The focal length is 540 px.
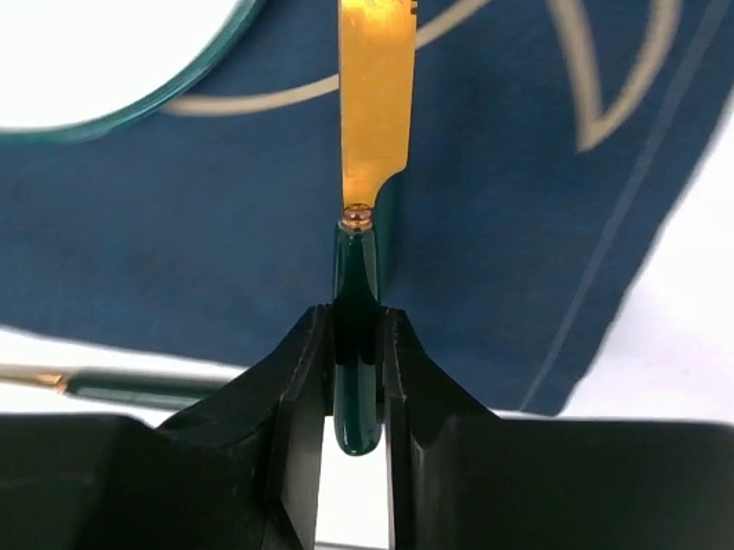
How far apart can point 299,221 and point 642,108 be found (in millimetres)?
116

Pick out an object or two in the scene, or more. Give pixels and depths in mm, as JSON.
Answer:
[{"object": "knife", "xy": [373, 76], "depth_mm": 106}]

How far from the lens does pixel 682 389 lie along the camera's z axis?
234 millimetres

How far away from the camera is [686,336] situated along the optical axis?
0.712 ft

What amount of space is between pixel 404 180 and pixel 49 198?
121 mm

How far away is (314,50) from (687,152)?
0.123 metres

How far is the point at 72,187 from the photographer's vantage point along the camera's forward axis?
0.598ft

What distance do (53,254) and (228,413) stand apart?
6.05 inches

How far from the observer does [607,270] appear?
19.6 centimetres

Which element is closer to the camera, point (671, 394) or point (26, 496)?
point (26, 496)

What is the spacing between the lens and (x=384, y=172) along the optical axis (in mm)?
119

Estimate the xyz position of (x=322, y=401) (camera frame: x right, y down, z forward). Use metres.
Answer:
(-0.009, 0.026, 0.114)

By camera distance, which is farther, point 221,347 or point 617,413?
point 617,413

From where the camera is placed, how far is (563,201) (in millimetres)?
181

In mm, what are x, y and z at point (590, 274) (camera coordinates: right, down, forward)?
(82, 0, 197)

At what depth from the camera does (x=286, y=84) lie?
0.162 m

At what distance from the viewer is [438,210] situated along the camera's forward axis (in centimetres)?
18.4

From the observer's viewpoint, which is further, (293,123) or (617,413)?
(617,413)
